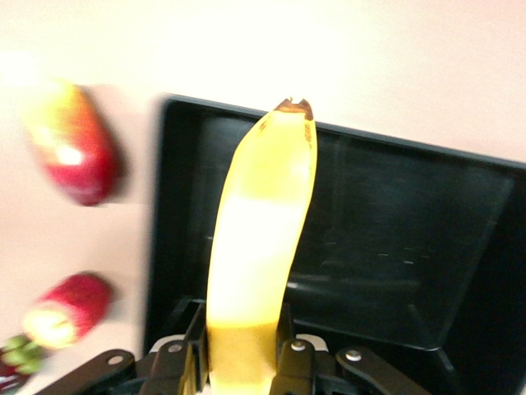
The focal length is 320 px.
How far is the red apple at (69, 305) from me, looking through this camera? 0.332 metres
So how far away from us is the red-and-yellow mango at (74, 148) in this picture? 0.286 metres
From the camera, how far is the spot at (295, 60)? 0.294 metres
The yellow banana at (263, 230) and the spot at (298, 294): which one is nearer to the camera? The yellow banana at (263, 230)
How far off is the black box at (394, 247) from the red apple at (69, 305)? 0.348 metres
How far is the spot at (237, 275) from me, looking through this camera? 0.124 metres
Compare the depth of the spot at (125, 323) and the black box at (394, 247); which is closer to the camera? The black box at (394, 247)
Of the two, the spot at (304, 379) and the spot at (24, 89), which one is farther back? The spot at (24, 89)
